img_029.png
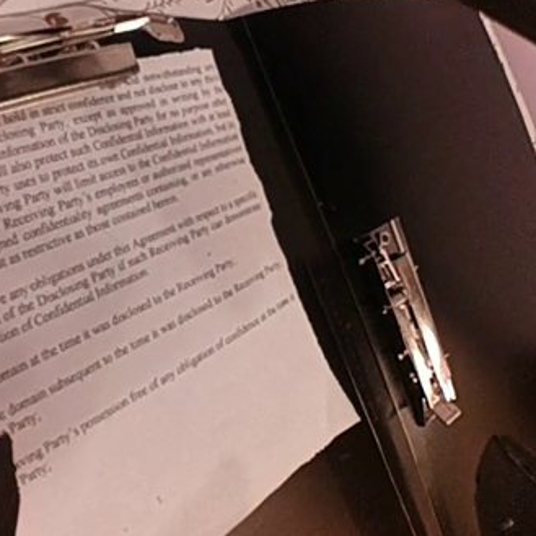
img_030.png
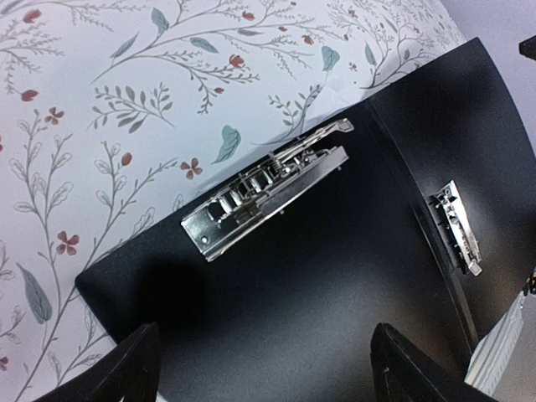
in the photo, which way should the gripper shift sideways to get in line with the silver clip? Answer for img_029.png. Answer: Right.
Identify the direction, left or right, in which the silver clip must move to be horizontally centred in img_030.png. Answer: Left.
